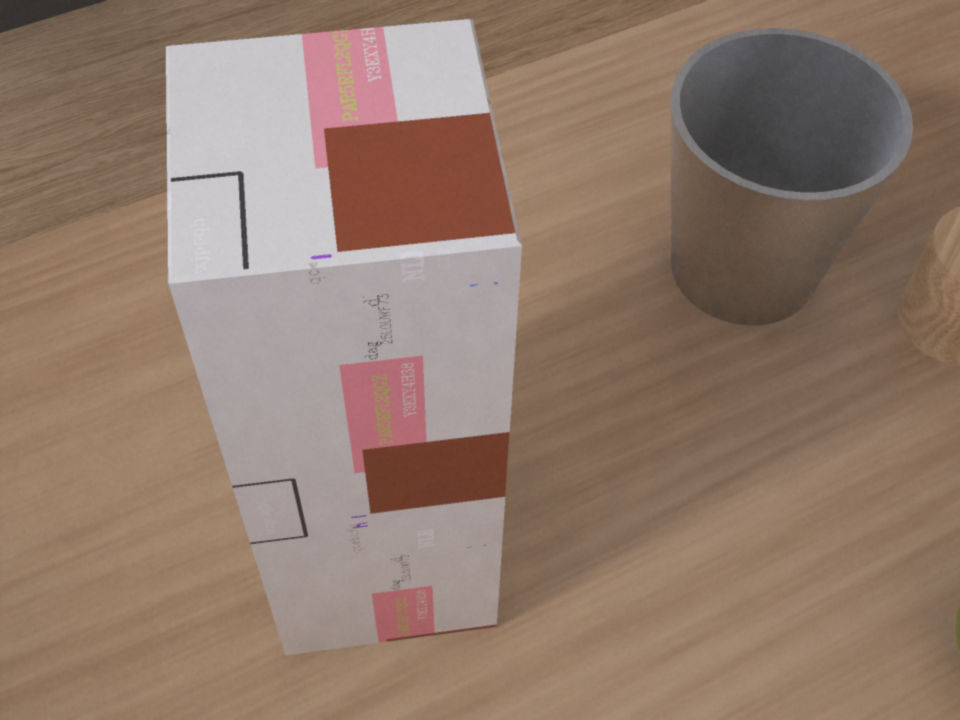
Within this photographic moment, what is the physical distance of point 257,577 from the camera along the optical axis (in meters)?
0.401

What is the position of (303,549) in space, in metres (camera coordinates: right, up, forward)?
(-0.047, -0.050, 0.327)

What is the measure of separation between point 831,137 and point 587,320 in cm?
10.9

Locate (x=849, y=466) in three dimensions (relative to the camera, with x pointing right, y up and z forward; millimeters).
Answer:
(127, -37, 427)

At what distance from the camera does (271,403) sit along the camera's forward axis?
26.8cm

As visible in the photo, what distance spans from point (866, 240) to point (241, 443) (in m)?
0.297

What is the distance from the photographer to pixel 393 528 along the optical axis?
32.5cm

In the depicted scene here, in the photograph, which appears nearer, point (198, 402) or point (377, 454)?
point (377, 454)

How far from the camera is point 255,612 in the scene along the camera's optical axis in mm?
394

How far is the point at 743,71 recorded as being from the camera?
43.7 cm

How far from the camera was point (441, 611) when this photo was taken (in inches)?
14.76

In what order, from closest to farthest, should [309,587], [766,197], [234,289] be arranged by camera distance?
[234,289] < [309,587] < [766,197]

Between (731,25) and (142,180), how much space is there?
1248 mm

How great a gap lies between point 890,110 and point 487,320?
0.223 metres

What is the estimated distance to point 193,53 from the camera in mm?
263

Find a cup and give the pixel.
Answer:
[783, 141]

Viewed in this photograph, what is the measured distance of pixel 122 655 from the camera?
38.5 centimetres

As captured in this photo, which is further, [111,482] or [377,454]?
[111,482]
